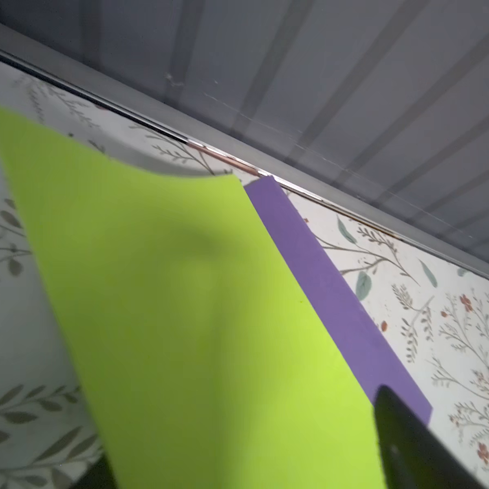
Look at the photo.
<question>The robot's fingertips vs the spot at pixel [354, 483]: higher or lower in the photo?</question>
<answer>higher</answer>
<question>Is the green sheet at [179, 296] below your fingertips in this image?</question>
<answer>no</answer>
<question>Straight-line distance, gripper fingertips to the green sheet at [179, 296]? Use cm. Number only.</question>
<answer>7.8</answer>
